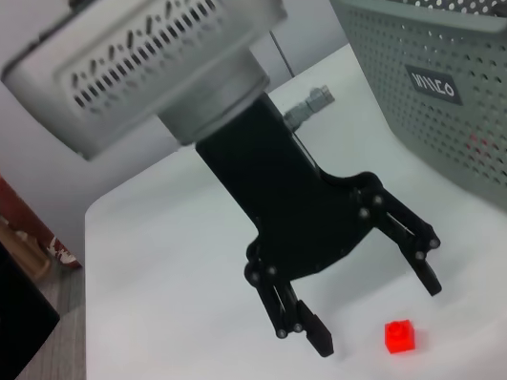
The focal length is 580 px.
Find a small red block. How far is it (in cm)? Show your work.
Position in the image: (399, 331)
Opposite edges: (397, 322), (401, 351)
Size in pixels = sqrt((401 - 397)^2 + (351 - 322)^2) = 29 px
Actual size ≈ 1.7 cm
Distance from the camera = focal length * actual size / size in pixels = 580 * 1.7 / 29 = 34.0 cm
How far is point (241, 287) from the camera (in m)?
0.465
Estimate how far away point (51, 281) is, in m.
2.368
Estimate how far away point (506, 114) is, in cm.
31.4
